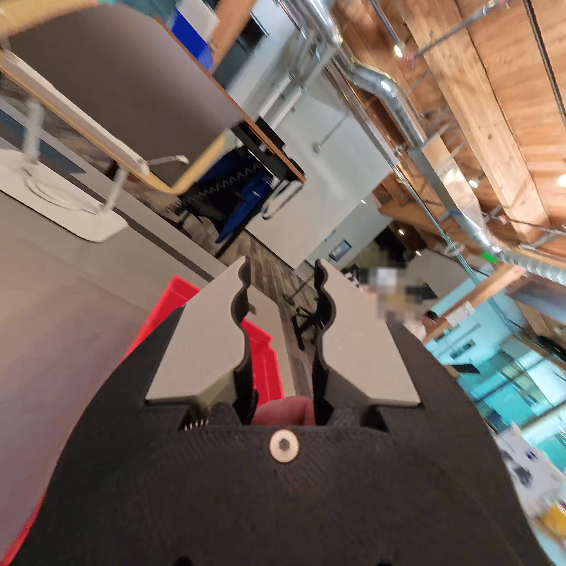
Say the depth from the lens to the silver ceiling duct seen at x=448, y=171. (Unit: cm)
The camera is 319.2 centimeters from the silver ceiling duct seen at x=448, y=171.
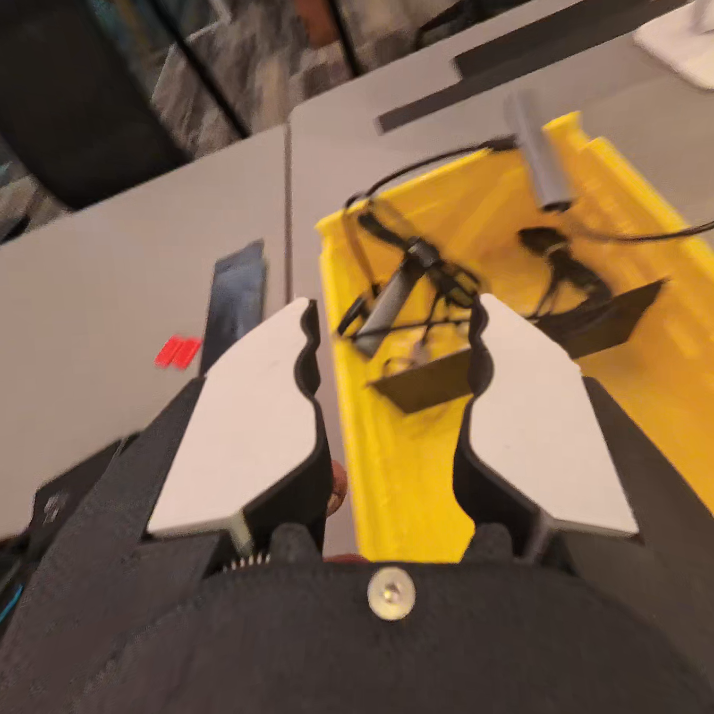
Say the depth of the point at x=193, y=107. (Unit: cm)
The camera is 258.4 centimeters from the point at x=193, y=107.
